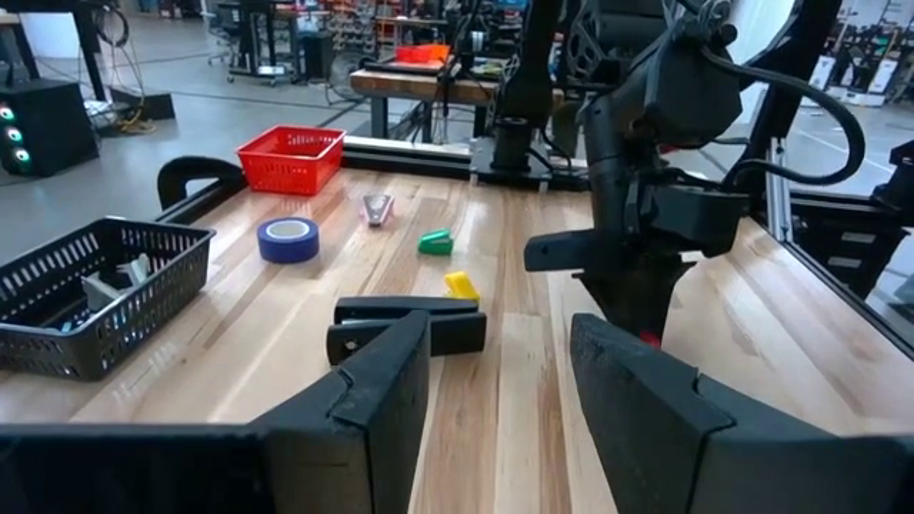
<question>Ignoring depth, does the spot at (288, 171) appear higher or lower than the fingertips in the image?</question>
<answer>higher</answer>
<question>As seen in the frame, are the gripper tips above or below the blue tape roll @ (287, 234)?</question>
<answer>below</answer>
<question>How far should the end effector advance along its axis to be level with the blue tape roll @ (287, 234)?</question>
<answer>approximately 14.2 in</answer>
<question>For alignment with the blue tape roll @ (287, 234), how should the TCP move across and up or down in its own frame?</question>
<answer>7.4 in left and 3.2 in down</answer>
